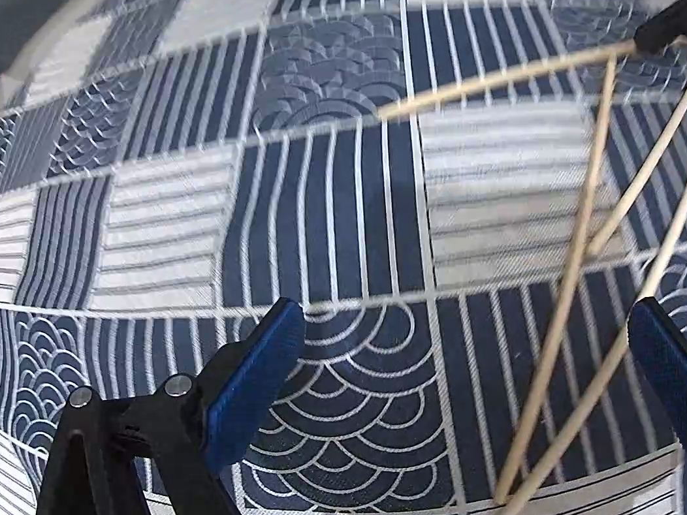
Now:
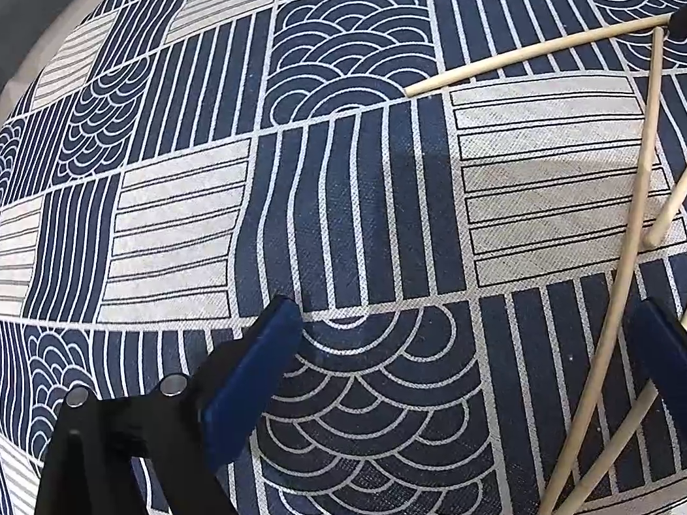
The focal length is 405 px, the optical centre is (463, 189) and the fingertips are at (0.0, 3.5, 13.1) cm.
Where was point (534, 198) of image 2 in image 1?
[488, 212]
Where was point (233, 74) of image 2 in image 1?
[222, 86]
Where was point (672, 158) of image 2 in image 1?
[618, 178]
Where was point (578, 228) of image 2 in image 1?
[527, 240]
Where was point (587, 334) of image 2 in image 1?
[532, 335]
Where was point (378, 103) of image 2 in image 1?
[352, 123]
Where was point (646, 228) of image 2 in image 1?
[590, 241]
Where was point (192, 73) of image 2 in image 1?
[184, 81]
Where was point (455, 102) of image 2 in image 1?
[421, 124]
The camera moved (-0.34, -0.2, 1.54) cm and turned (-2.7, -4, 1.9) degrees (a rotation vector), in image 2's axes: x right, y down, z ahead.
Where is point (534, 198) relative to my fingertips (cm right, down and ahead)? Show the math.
In image 1: (488, 212)
Lens distortion: small
Corrected for the turn = (488, 212) rotated by (2.7, 4, -1.9) degrees = (517, 192)
Disparity in x = 517 − 534 = -17 px
Pixels from centre = 517 − 463 = 54 px
Depth = (focal length × move right − pixels from centre × move ahead) ÷ disparity = (405 × (-0.34) − 54 × 1.54) ÷ (-17) = (-137.7 − 83.16) ÷ (-17) = -220.86 ÷ (-17) = 13.0 cm
Right of the camera = (x − centre x) × depth ÷ focal length = (534 − 463) × 13.0 ÷ 405 = 2.3 cm
Down from the camera = (y − centre y) × depth ÷ focal length = (198 − 189) × 13.0 ÷ 405 = 0.3 cm
From the fingertips = (right, down, depth) − fingertips = (2.3, 0.3, 13.0) − (0.0, 3.5, 13.1) = (2.3, -3.2, -0.1) cm
Would closing now pinch that exact spot? no
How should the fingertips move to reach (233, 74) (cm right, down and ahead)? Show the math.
In image 1: (222, 86)
Lens distortion: too large to triangulate
Depth ≈ 14.6 cm
Right of the camera ≈ -9.7 cm
Down from the camera ≈ -4.9 cm
From the fingertips = (right, down, depth) − fingertips = (-9.7, -4.9, 14.6) − (0.0, 3.5, 13.1) = (-9.7, -8.4, 1.5) cm
Would closing now pinch that exact spot? no
